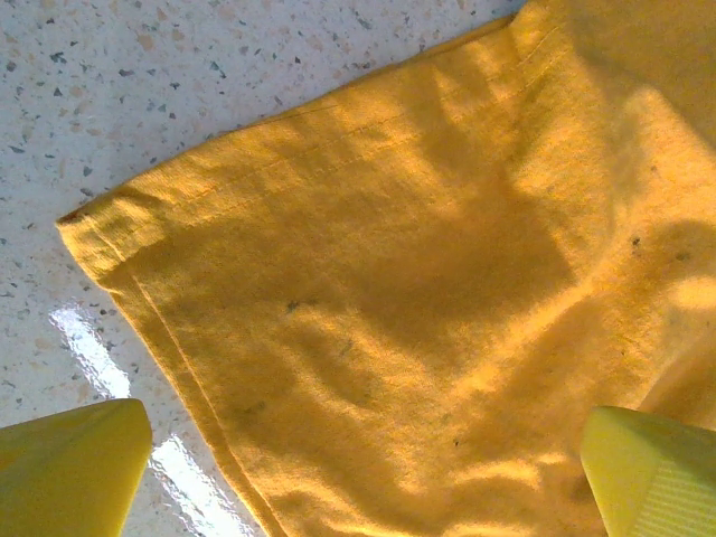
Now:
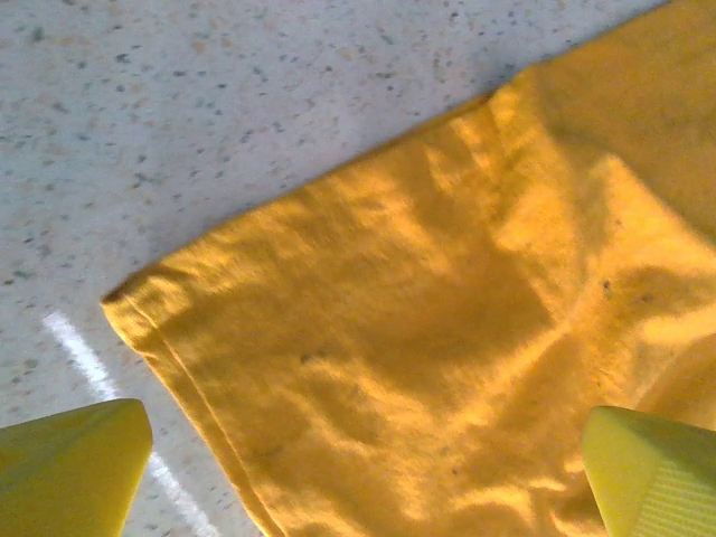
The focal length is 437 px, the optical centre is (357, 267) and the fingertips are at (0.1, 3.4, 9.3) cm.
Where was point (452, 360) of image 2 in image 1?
[459, 317]
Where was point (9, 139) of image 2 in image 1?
out of view
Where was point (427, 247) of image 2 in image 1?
[435, 188]
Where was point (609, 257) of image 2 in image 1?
[640, 209]
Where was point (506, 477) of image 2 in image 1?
[513, 450]
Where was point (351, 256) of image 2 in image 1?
[348, 193]
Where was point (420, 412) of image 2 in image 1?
[420, 373]
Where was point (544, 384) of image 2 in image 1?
[560, 349]
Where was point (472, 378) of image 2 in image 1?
[481, 338]
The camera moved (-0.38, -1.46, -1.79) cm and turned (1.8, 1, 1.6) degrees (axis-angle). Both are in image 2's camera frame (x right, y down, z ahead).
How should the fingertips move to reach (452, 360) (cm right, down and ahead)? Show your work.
In image 1: (459, 317)
Lens distortion: small
Without the rotation = (459, 317) rotated by (-1.8, -1, -1.6) degrees = (453, 328)
Disparity in y = 328 - 360 = -32 px
Pixels from centre = 328 - 267 = 61 px
Depth = (focal length · move down - pixels from centre · move ahead) / disparity = (437 · (-1.46) - 61 · (-1.79)) / (-32) = (-638.02 - (-109.19)) / (-32) = -528.83 / (-32) = 16.5 cm
Right of the camera = (x - centre x) · depth / focal length = (452 - 357) · 16.5 / 437 = 3.6 cm
Down from the camera = (y - centre y) · depth / focal length = (360 - 267) · 16.5 / 437 = 3.5 cm
From the fingertips = (right, down, depth) - fingertips = (3.6, 3.5, 16.5) - (0.1, 3.4, 9.3) = (3.5, 0.1, 7.2) cm
Between the fingers? no
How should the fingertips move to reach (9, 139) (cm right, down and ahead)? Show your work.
In image 1: out of view, so can't triangulate
Depth by eye ≈ 12.7 cm
Right of the camera ≈ -10.3 cm
Down from the camera ≈ -3.8 cm
From the fingertips = (right, down, depth) - fingertips = (-10.3, -3.8, 12.7) - (0.1, 3.4, 9.3) = (-10.4, -7.2, 3.4) cm
Between the fingers? no
